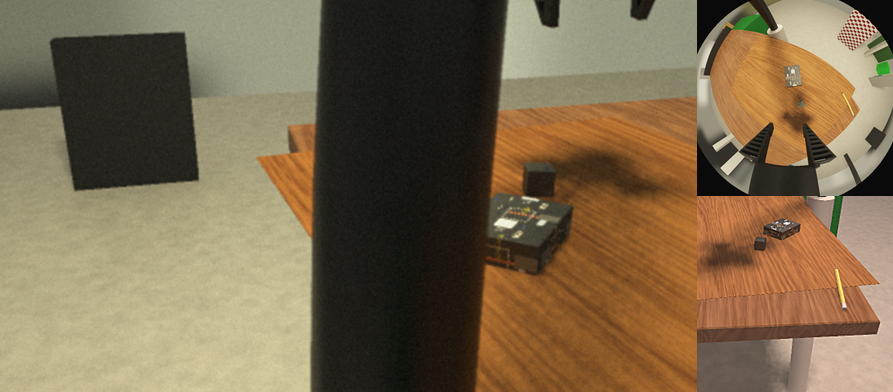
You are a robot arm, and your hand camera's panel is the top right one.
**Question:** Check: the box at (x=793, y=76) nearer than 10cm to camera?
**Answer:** No.

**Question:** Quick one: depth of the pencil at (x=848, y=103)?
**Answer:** Approx. 22.3cm.

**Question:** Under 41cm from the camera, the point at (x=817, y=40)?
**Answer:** No.

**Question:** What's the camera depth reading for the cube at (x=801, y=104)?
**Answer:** Approx. 23.3cm.

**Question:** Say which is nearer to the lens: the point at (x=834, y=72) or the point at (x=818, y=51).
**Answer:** The point at (x=834, y=72).

